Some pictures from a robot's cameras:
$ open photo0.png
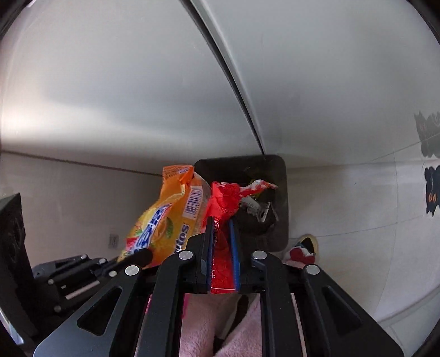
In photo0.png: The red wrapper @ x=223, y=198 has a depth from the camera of 11.8 cm.
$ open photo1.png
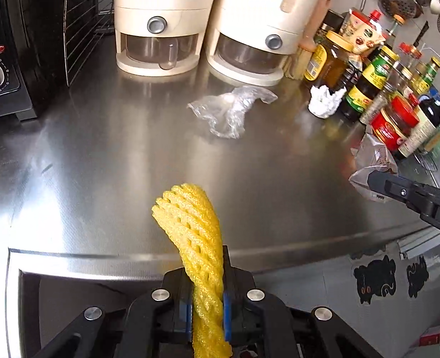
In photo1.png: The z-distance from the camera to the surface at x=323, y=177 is 27.6 cm.
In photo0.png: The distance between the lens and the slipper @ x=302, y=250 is 55.6 cm.
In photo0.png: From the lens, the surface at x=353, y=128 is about 18.8 cm away.
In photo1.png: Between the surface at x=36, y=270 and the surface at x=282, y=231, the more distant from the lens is the surface at x=282, y=231.
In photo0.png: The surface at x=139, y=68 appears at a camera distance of 8.6 cm.
